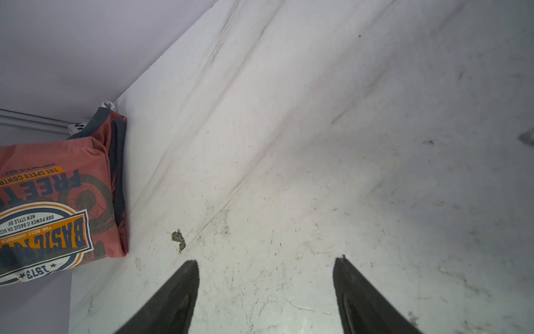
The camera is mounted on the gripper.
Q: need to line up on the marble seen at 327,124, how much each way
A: Right: 1.9 inches, then up: 1.9 inches
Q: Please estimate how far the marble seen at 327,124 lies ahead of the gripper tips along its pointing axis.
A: 3.2 inches
